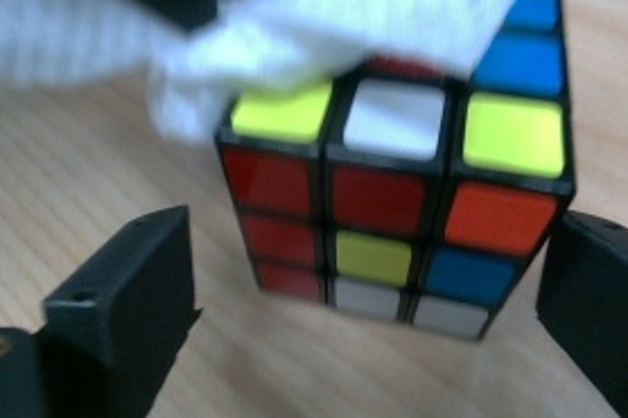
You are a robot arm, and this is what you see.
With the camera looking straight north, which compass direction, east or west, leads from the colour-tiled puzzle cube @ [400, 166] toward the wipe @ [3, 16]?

West.

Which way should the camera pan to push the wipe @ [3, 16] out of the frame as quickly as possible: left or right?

Right.

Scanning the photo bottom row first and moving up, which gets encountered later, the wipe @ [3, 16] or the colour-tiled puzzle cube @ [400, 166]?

The wipe.

